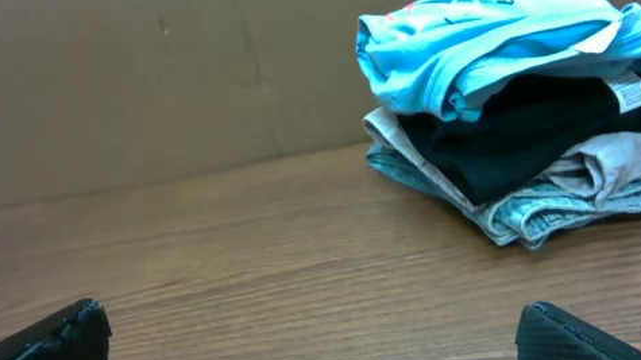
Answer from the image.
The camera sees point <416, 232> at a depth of 42.6 cm.
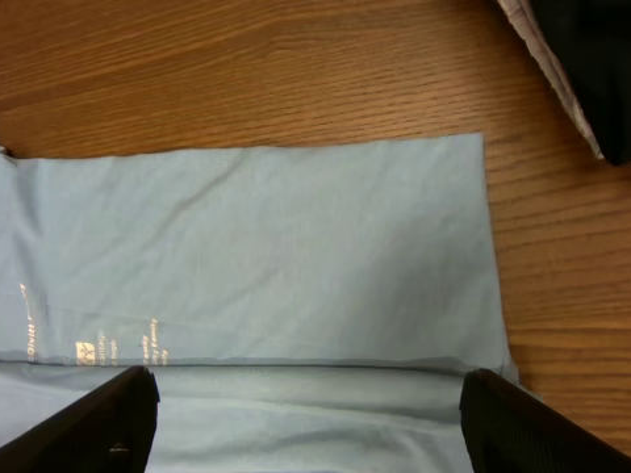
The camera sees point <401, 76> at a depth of 27.9 cm.
